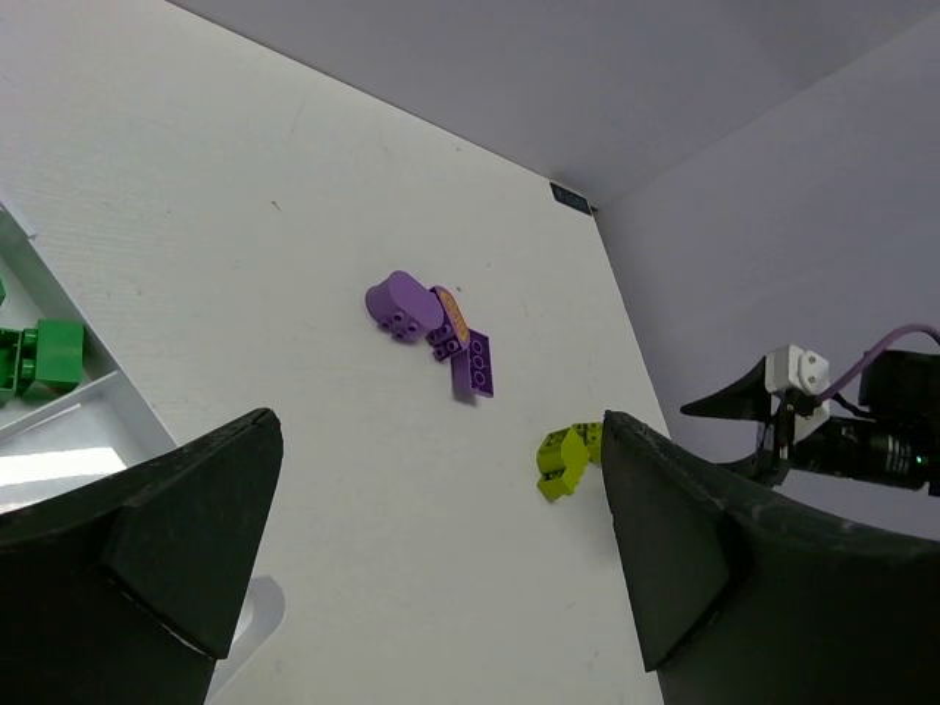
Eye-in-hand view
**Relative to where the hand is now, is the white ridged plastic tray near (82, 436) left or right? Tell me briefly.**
Left, no doubt.

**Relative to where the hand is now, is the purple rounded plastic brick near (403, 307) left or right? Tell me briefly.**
Left, no doubt.

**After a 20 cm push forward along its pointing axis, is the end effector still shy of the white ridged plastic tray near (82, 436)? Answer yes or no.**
no

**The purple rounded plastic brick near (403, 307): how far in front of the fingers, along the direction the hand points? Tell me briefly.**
25.2 cm from the fingertips.

